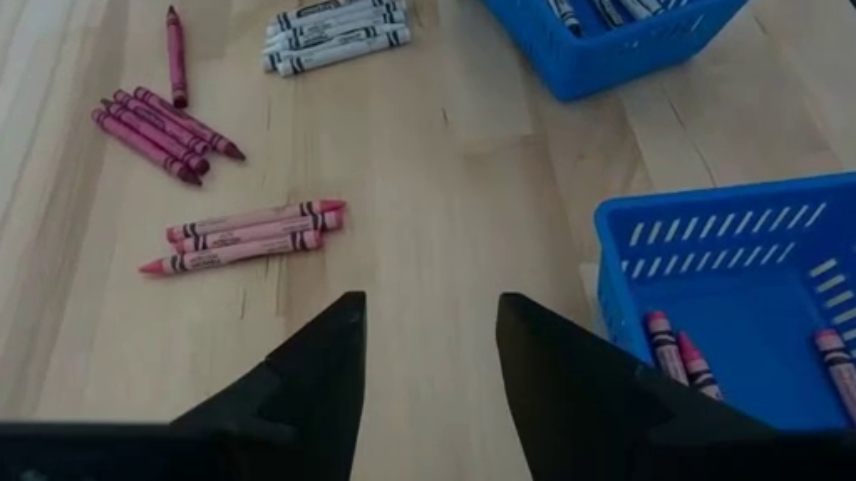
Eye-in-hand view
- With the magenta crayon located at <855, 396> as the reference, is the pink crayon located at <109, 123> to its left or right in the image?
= left
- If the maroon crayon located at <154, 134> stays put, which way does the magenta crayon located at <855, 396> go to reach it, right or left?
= left
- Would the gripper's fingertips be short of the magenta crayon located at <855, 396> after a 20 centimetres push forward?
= Nope.
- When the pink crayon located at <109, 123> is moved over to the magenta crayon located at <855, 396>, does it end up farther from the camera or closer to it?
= closer
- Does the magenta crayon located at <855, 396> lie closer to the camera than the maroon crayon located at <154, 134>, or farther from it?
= closer
